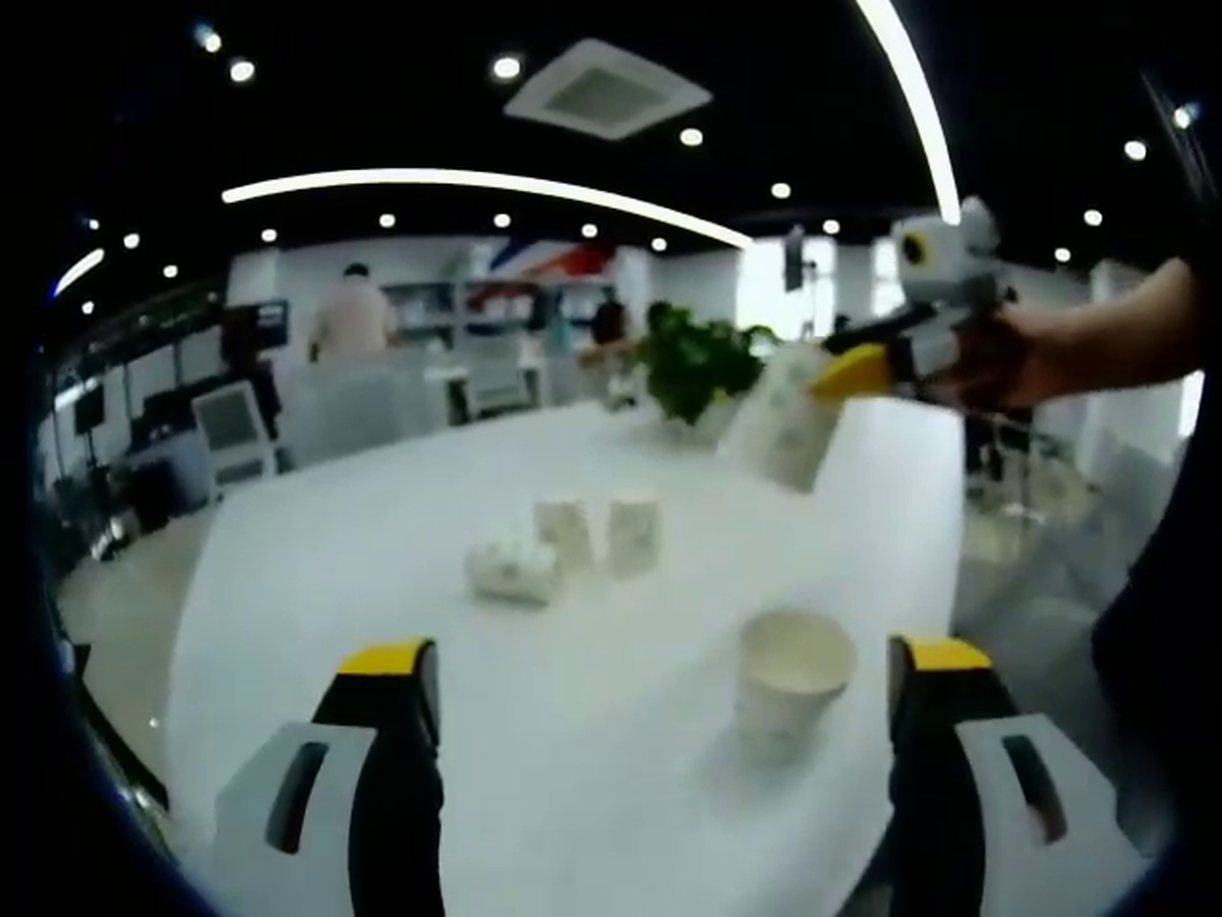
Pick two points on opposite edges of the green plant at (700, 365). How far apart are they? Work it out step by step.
True span ≈ 22.9 cm
Edge pixels: (687, 423), (711, 322)
Span in the image = √((711 - 687)² + (423 - 322)²) = 104 px
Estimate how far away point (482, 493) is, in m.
0.644
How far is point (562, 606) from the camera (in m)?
0.384
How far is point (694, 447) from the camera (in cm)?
90.4
